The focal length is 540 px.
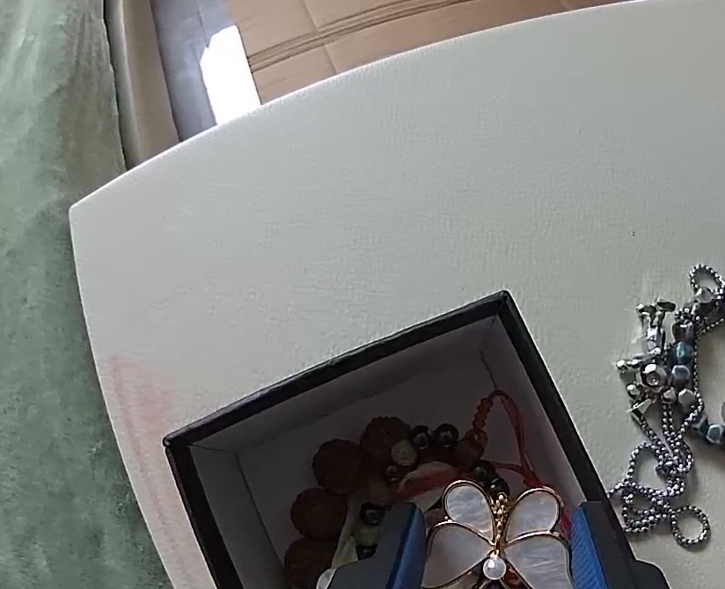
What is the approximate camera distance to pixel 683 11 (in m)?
0.25

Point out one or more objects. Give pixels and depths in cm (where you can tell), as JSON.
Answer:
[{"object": "green bed", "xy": [25, 207]}, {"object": "black box", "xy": [350, 382], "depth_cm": 15.6}, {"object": "white table", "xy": [403, 189], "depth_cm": 22.2}, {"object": "butterfly pendant", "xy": [504, 545], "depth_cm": 12.3}]

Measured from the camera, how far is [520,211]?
0.21 metres

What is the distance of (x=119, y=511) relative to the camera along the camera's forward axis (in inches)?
7.67

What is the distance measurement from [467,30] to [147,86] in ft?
1.72

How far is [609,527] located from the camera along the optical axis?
0.10 metres

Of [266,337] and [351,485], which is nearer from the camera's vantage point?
[351,485]

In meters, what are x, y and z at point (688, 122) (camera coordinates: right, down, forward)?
(0.152, -0.091, 0.221)

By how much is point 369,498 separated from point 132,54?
23.00 inches

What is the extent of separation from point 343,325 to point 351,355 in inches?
2.58

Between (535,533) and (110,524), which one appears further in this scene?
(110,524)

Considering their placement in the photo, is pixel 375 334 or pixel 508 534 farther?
pixel 375 334

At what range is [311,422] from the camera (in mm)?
182

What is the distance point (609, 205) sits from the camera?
210mm

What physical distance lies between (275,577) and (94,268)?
156 mm

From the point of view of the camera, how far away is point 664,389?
0.17 metres

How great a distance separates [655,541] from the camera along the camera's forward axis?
0.16m

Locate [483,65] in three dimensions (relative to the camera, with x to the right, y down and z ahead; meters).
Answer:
(0.052, -0.113, 0.243)
